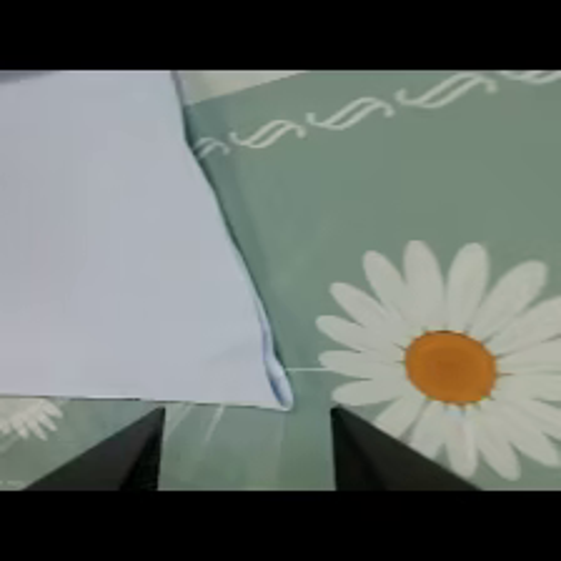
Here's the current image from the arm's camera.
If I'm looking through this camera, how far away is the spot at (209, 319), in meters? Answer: Its depth is about 0.296 m.
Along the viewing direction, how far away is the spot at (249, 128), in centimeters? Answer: That's 23.5 cm.
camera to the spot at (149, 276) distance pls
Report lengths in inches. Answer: Maybe 11.7 in.
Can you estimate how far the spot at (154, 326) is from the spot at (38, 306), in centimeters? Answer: They're about 8.1 cm apart.
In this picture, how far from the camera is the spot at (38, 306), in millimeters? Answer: 346 mm from the camera.
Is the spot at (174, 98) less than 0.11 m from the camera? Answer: no
